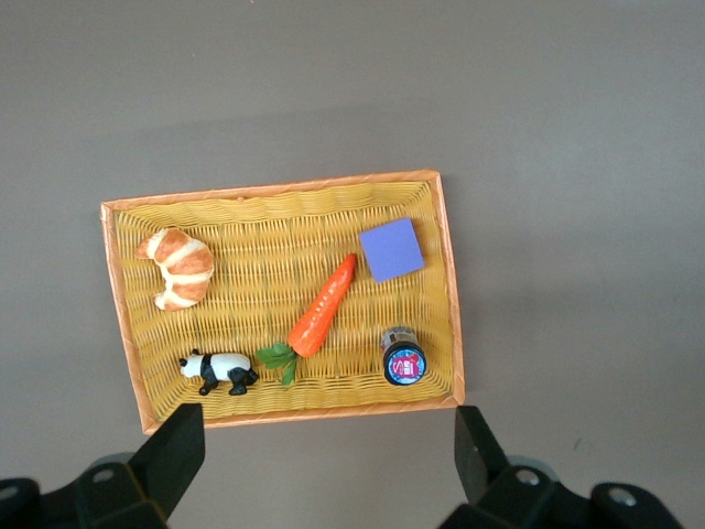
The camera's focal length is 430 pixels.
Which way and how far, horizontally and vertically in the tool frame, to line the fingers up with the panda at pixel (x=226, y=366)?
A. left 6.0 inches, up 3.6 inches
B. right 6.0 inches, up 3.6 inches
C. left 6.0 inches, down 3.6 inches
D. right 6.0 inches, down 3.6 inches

C

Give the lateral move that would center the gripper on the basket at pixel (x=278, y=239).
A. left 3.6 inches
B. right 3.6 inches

A

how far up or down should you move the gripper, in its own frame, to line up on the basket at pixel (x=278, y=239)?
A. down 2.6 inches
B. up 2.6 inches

B

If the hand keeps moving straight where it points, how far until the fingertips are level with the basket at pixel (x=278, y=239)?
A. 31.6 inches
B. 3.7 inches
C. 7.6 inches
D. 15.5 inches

D

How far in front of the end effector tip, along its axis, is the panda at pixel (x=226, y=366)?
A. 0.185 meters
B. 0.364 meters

B

